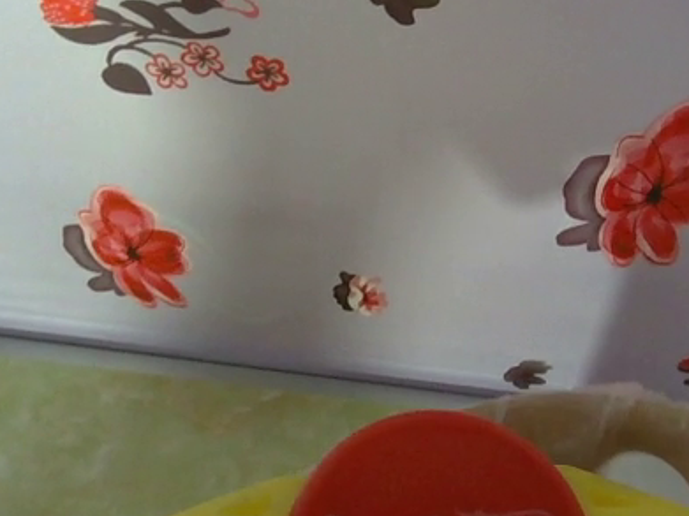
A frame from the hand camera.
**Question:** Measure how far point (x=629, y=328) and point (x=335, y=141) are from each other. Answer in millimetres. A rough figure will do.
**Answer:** 238 millimeters

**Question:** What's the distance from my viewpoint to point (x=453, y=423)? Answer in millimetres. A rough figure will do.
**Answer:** 74 millimeters

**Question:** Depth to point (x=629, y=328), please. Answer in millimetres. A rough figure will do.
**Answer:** 447 millimeters

